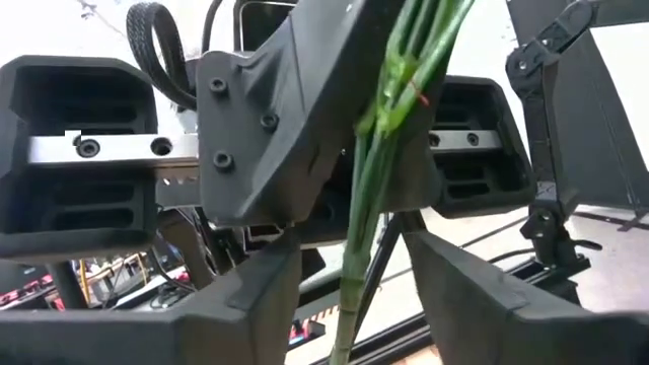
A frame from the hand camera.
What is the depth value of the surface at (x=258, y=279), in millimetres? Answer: Approx. 71 mm
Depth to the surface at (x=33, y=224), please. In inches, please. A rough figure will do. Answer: Approx. 4 in
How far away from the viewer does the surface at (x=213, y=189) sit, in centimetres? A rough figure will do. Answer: Approx. 9 cm
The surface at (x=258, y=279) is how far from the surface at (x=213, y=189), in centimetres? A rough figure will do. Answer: Approx. 3 cm
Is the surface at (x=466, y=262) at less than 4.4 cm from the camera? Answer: No
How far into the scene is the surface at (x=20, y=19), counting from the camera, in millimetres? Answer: Approx. 2616 mm
